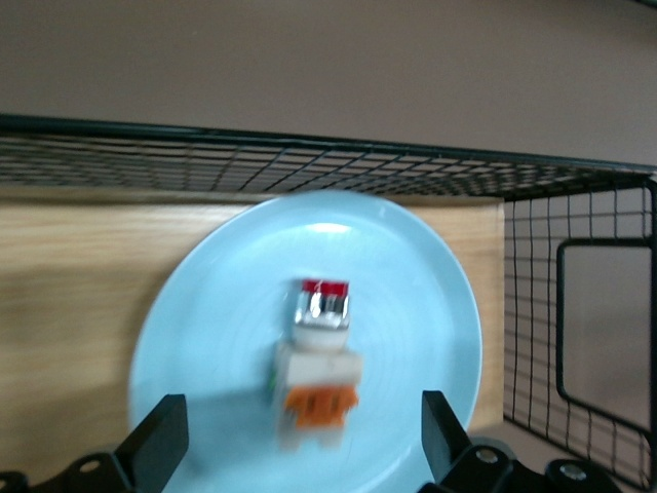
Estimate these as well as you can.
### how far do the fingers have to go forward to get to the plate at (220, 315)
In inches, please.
1.5 in

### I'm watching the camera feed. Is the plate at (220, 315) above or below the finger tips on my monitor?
above

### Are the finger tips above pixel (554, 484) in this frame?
yes

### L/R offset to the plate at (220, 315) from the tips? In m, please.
0.046 m to the left

